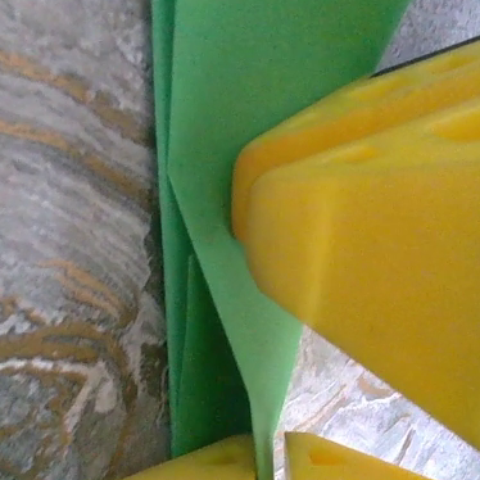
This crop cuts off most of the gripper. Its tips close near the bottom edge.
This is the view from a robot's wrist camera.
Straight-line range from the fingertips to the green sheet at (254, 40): 2.8 inches.
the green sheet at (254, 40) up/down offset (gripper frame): Up by 2.8 inches.
